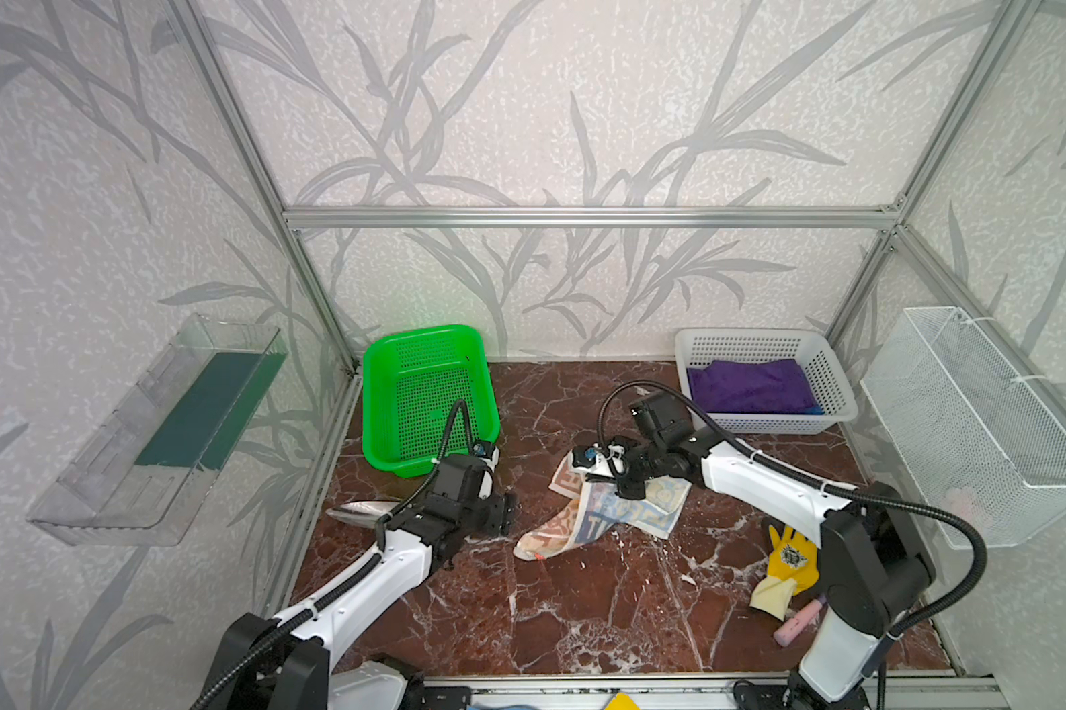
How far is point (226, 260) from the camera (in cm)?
84.2
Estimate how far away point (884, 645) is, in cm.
54.8
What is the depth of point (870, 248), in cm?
104.1
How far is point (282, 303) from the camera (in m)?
1.01
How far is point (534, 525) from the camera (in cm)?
95.9
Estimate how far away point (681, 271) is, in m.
1.10
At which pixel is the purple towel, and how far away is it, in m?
(775, 384), 1.152 m
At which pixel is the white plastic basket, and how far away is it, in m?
(809, 346), 1.171 m
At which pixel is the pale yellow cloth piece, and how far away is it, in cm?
(772, 595), 84.6 cm
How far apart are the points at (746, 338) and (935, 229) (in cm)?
39.9
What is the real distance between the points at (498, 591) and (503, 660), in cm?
11.3
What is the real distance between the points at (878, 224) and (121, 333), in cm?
125.9
